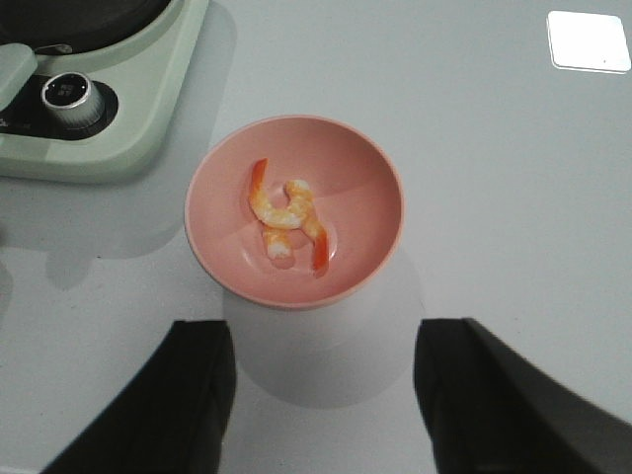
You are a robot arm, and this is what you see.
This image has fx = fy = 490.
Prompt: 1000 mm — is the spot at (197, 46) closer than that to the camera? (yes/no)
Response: yes

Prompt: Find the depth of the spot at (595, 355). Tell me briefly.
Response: Maybe 313 mm.

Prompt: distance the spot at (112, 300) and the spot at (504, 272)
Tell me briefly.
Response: 271 mm

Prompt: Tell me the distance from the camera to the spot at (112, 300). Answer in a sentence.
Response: The camera is 333 mm from the spot at (112, 300).

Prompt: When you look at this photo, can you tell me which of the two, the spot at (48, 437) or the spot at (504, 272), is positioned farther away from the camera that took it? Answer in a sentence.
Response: I'd go with the spot at (504, 272).

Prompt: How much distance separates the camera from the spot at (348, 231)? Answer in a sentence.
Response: That's 338 mm.

